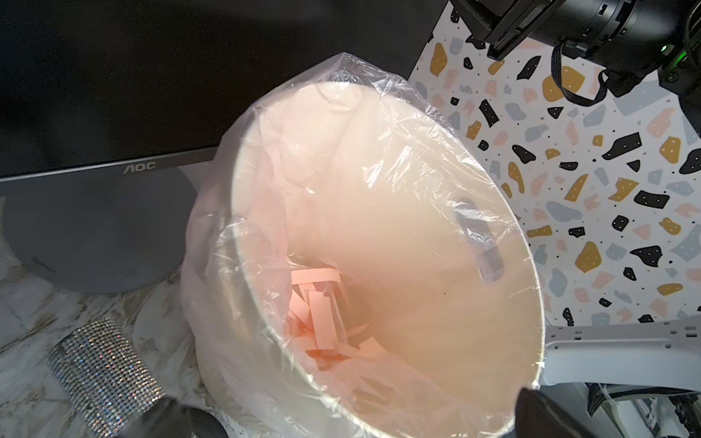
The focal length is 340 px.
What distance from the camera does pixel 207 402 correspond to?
15.10 inches

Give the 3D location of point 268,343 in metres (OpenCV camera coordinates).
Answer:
(-0.039, 0.055, 0.160)

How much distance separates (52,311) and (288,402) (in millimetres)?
341

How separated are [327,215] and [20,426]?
339 millimetres

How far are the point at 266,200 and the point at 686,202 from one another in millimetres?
713

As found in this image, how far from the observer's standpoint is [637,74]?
0.27 meters

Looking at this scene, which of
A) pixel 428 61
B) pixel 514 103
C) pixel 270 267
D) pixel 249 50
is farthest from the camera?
pixel 428 61

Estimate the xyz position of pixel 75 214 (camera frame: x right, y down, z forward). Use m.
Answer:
(-0.321, -0.005, 0.395)

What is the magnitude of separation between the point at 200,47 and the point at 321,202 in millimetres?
197

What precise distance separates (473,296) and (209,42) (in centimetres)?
30.2

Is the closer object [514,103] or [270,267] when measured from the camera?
[270,267]

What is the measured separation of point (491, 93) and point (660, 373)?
531 millimetres

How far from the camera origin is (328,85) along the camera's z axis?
258mm

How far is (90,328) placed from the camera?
201 mm

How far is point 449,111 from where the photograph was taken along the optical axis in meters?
0.77

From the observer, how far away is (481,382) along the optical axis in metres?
0.27

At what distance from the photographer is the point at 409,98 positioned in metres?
0.30

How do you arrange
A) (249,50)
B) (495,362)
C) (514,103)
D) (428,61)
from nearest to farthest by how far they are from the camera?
1. (249,50)
2. (495,362)
3. (514,103)
4. (428,61)

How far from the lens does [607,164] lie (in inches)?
24.29

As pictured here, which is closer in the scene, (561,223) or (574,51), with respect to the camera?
(574,51)

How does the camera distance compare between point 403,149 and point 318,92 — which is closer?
point 318,92

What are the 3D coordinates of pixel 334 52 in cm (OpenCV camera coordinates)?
(-1.5, -14.2, 30.8)

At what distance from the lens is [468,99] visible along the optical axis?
73.9 cm
